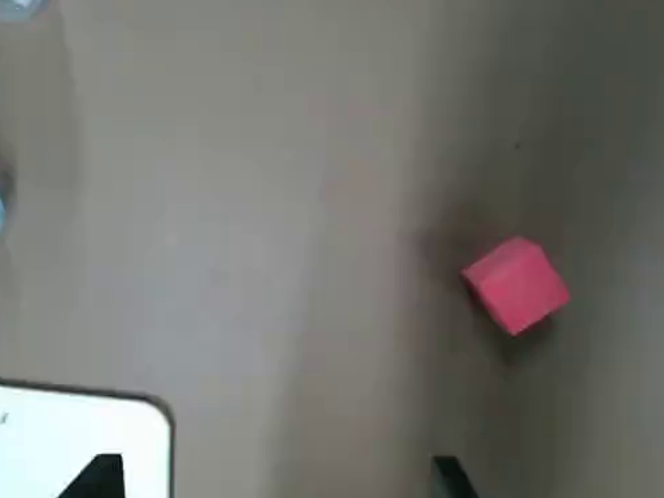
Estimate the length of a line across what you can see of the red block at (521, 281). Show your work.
Real size ≈ 6.5 cm
Edges: (486, 306), (549, 263)
Size in pixels = √((549 - 486)² + (306 - 263)²) = 76 px
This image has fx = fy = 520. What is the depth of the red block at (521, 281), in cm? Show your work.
Distance = focal length · real size / size in pixels = 520 · 6.5 / 76 = 44.5 cm
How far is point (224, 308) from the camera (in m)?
0.55
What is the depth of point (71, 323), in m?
0.56
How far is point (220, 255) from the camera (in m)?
0.53
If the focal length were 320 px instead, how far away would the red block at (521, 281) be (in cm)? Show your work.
Distance = focal length · real size / size in pixels = 320 · 6.5 / 76 = 27.4 cm
